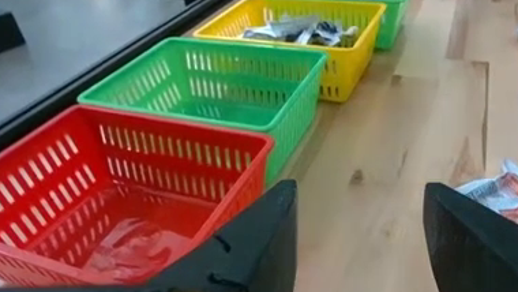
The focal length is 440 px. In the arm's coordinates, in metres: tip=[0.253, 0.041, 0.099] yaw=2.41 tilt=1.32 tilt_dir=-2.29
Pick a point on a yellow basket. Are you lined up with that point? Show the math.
Yellow basket: pixel (292, 27)
Spot straight below the gripper: below the picture
Offset right in the picture ≈ -0.049 m
Offset up in the picture ≈ 0.348 m
Picture right, in the arm's axes = (cos(yaw), sin(yaw)) = (cos(2.41), sin(2.41)) = (-0.744, 0.668)
Picture up, in the arm's axes = (-sin(yaw), cos(yaw)) = (-0.668, -0.744)
Move = offset right · picture right + offset up · picture up = -0.049 · (-0.744, 0.668) + 0.348 · (-0.668, -0.744) = (-0.196, -0.292) m
New position = tip + move = (0.253, 0.041) + (-0.196, -0.292) = (0.057, -0.251) m
Distance to move = √((-0.196)² + (-0.292)²) = 0.352 m
Lined up (within 0.02 m)? 0.352 ≥ 0.02, so no
